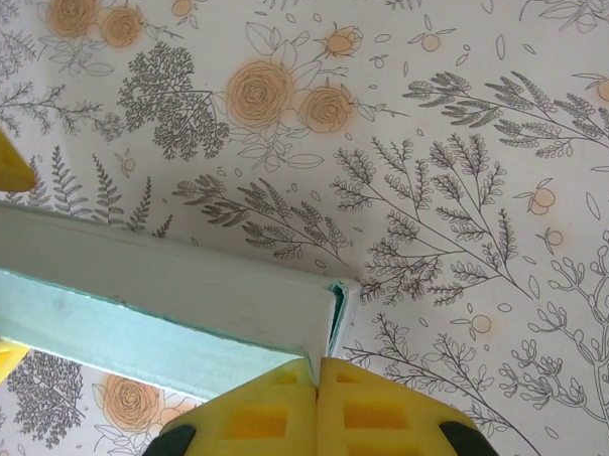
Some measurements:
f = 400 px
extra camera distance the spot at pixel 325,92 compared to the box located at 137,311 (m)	0.11
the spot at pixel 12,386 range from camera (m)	0.25
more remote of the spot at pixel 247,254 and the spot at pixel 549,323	spot at pixel 247,254
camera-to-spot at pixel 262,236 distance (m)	0.22
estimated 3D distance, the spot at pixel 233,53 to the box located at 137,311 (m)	0.18
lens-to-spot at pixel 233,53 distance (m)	0.23
